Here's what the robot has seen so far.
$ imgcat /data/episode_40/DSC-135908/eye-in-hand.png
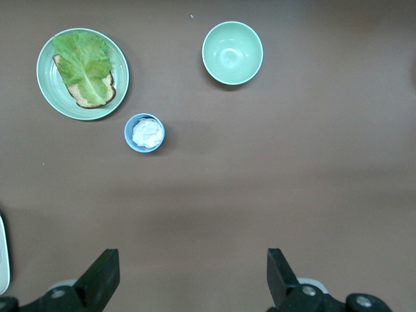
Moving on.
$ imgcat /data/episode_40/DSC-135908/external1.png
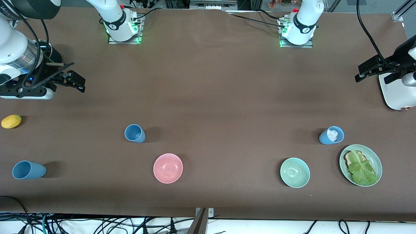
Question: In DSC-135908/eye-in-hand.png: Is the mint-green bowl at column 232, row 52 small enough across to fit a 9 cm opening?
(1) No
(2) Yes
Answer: (1)

